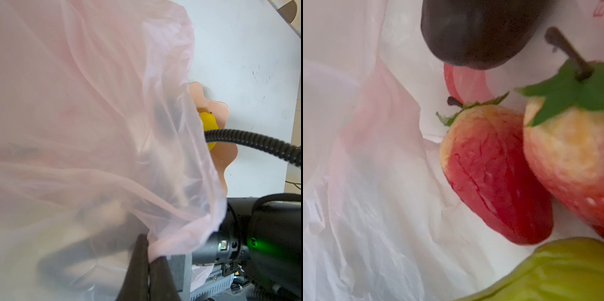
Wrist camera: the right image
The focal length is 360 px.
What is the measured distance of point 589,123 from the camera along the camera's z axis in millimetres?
137

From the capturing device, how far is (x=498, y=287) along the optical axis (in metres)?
0.15

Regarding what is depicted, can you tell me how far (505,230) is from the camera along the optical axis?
0.17 m

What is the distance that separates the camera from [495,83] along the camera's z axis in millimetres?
230

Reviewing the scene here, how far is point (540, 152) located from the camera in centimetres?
15.0

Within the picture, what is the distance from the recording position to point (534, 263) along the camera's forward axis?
14.3 cm

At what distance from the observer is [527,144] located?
0.16 m

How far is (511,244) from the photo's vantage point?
195 millimetres

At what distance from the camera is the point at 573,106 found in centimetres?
14.2
